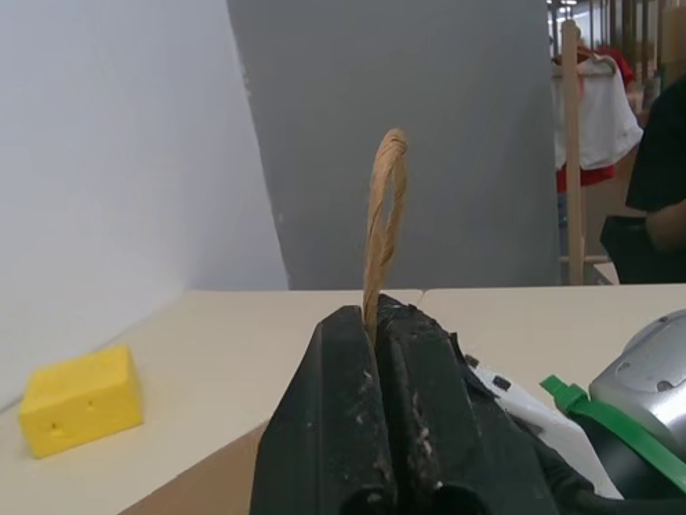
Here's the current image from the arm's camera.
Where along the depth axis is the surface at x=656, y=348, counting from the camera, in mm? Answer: Approx. 214mm.
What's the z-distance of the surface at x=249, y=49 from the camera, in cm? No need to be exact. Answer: Approx. 96cm.
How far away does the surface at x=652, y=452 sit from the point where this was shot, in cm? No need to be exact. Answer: Approx. 18cm.
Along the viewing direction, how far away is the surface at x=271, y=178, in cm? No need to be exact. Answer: Approx. 104cm.
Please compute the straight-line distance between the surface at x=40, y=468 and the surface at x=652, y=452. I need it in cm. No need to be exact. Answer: Approx. 48cm.
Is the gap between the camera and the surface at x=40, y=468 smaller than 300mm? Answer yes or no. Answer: No.
